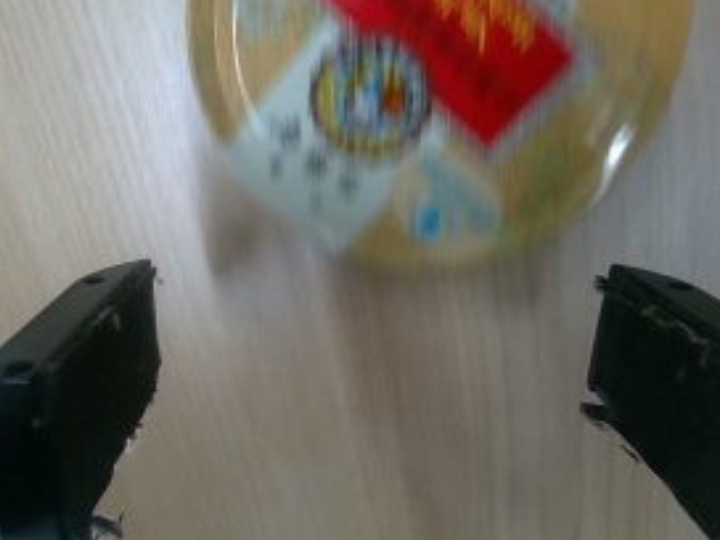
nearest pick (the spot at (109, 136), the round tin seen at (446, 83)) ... The round tin seen at (446, 83)
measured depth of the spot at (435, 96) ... 3.3 in
